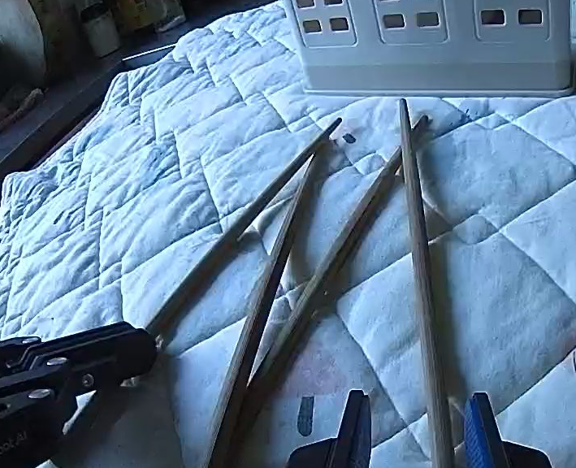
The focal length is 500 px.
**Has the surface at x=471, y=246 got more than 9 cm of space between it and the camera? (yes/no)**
yes

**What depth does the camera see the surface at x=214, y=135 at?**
35.4 cm

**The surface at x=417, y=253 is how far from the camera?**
19.6 cm

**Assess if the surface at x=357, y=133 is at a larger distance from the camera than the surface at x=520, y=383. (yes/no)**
yes

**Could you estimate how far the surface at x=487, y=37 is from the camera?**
26.5 cm

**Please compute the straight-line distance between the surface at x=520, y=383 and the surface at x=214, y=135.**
27.4 cm

